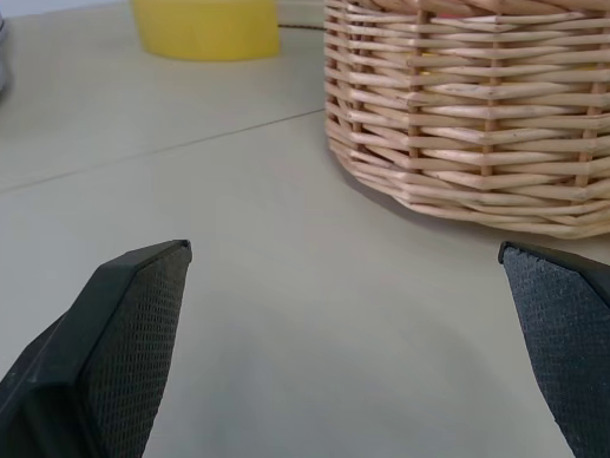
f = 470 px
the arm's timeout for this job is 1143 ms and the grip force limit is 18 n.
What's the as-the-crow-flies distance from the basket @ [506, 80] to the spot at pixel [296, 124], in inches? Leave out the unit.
6.2
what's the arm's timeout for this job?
the timeout is 1143 ms.
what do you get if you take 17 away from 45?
45 minus 17 is 28.
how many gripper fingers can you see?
there are two gripper fingers.
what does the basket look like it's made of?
woven wicker
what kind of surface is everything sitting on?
a smooth, pale tabletop
